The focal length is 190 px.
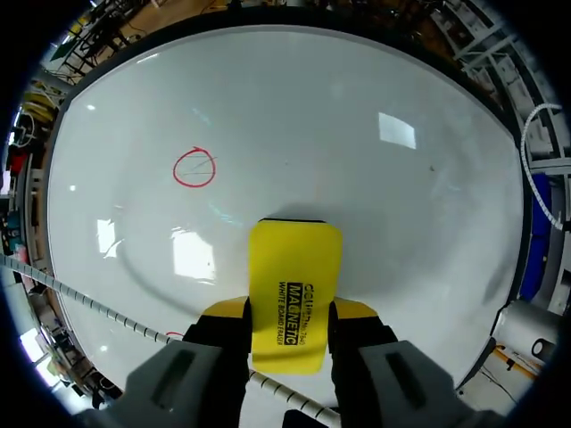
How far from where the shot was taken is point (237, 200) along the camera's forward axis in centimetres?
12.0

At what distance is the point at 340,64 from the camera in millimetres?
115

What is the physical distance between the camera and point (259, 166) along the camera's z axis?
0.119 meters

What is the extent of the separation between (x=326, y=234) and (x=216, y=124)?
0.107 metres

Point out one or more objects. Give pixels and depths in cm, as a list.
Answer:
- whiteboard (357, 107): 11.8 cm
- red circle (194, 168): 11.8 cm

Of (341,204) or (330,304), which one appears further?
(341,204)

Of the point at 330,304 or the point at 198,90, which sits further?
the point at 198,90

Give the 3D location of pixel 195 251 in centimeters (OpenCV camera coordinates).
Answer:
(-6.7, 2.3, 12.1)

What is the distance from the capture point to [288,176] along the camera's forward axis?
0.120 metres

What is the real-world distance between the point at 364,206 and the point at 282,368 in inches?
4.71

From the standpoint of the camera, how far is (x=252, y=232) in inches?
3.45

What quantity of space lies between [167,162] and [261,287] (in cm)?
11.4

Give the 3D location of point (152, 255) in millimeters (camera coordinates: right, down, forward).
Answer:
(-112, 30, 120)

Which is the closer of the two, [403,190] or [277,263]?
[277,263]

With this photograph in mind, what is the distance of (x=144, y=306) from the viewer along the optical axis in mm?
122

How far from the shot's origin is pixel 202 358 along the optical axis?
0.045 m

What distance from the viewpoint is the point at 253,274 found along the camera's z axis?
88 millimetres

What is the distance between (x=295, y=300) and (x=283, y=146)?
9.4cm
